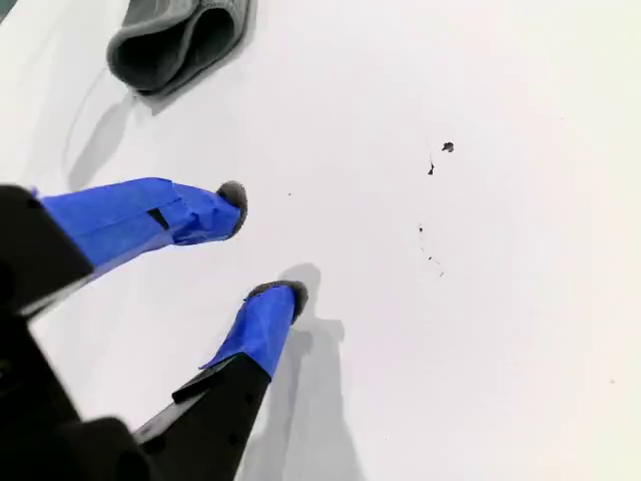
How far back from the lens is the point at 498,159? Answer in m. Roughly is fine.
0.12

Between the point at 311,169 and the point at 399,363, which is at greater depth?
point at 311,169

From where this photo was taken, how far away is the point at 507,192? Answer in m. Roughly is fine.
0.11

